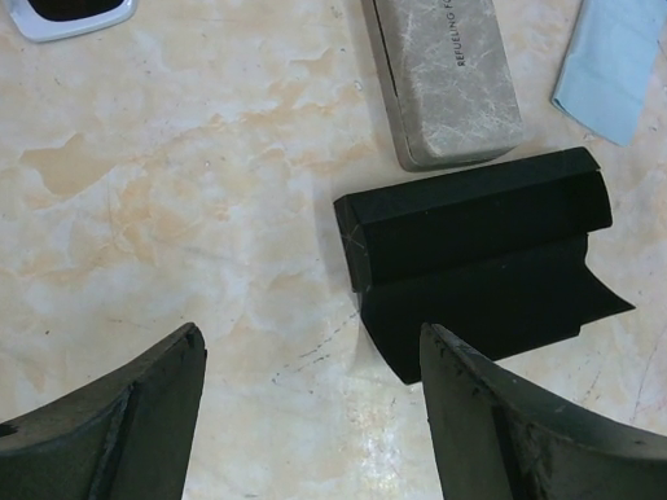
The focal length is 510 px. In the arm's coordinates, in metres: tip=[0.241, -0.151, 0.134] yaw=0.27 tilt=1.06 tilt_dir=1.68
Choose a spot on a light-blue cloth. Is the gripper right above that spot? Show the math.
Light-blue cloth: at (611, 51)
Spot straight below the gripper: (253, 347)
Error right in the picture ≈ 0.247 m
Error up in the picture ≈ 0.206 m
Picture right, in the arm's axes = (cos(yaw), sin(yaw)) = (cos(0.27), sin(0.27)) = (0.964, 0.267)
Picture up, in the arm's axes = (-sin(yaw), cos(yaw)) = (-0.267, 0.964)
Move = error right · picture right + error up · picture up = 0.247 · (0.964, 0.267) + 0.206 · (-0.267, 0.964) = (0.183, 0.265) m
Goal = tip + move = (0.241, -0.151) + (0.183, 0.265) = (0.424, 0.114) m
Length of the move = √(0.183² + 0.265²) = 0.322 m
Lined up (within 0.02 m)? 0.322 ≥ 0.02, so no
